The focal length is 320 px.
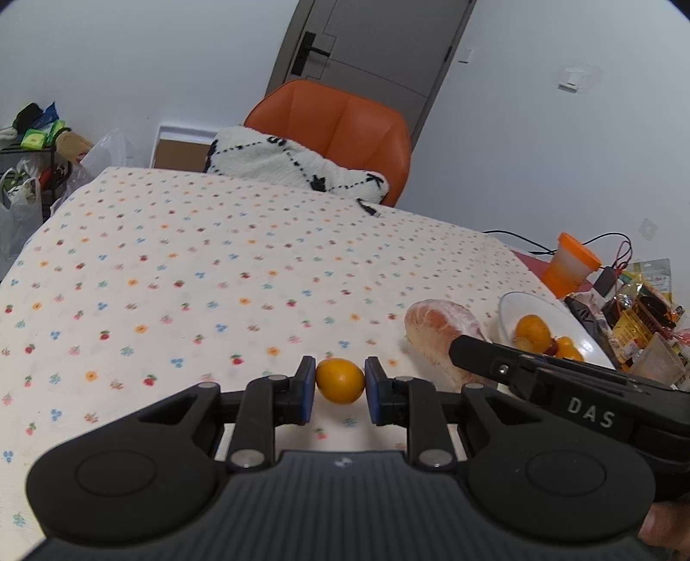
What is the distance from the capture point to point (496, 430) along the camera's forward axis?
6.5cm

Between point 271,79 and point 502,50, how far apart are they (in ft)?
3.669

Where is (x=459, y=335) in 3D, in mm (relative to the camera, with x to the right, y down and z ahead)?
(67, 27, 174)

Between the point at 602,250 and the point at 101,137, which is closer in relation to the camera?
the point at 602,250

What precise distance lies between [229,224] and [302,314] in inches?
5.43

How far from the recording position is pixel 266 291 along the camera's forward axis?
249mm

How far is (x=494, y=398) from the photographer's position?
8.7 centimetres

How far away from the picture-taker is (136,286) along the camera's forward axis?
0.654 ft

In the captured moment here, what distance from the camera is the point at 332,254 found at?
329 mm

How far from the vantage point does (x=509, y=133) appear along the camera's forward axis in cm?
109.0

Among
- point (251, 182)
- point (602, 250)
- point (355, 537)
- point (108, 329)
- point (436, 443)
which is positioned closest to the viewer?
point (355, 537)

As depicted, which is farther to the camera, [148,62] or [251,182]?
[148,62]

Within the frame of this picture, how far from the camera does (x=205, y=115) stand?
4.232 ft

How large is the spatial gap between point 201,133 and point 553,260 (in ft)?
5.002

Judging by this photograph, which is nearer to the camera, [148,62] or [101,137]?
[148,62]

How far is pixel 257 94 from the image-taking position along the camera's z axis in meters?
1.308

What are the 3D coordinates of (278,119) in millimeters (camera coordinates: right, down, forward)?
(-176, -462, 783)

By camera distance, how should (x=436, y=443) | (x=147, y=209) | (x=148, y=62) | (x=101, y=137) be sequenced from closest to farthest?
(x=436, y=443), (x=147, y=209), (x=148, y=62), (x=101, y=137)

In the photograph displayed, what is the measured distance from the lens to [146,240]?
24.3cm

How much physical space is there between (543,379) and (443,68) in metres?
1.877

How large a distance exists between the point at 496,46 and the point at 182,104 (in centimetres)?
154.4

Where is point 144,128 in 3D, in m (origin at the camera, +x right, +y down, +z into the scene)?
(-0.974, -0.783, 1.212)

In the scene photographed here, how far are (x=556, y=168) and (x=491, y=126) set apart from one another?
407 millimetres
